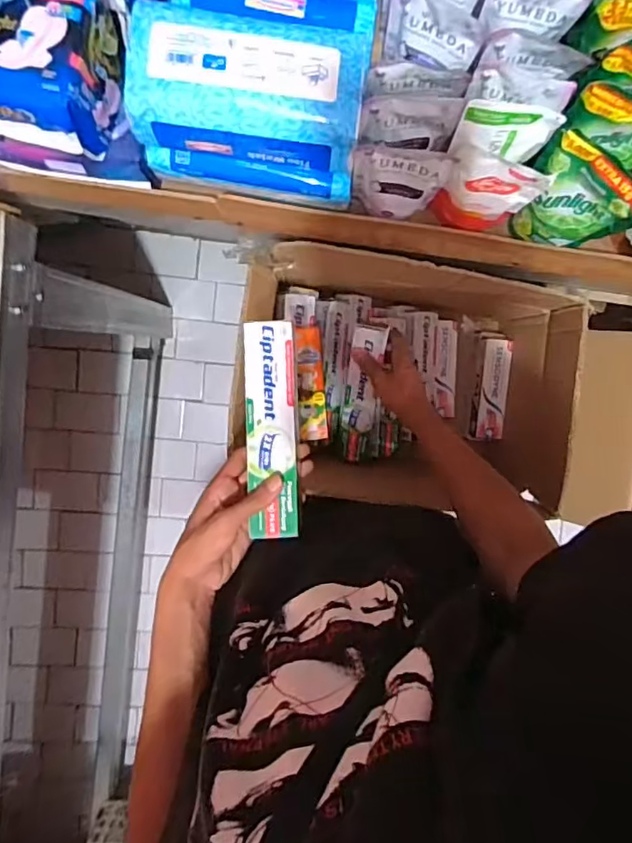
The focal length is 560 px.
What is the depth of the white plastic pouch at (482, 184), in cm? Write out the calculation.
Edge pixels: (450, 155), (546, 189)
Physical span ~ 9.8 cm
Span in pixels = sqrt((546 - 450)**2 + (189 - 155)**2) = 102 px
Depth = focal length * physical span / span in pixels = 560 * 9.8 / 102 = 53.8 cm
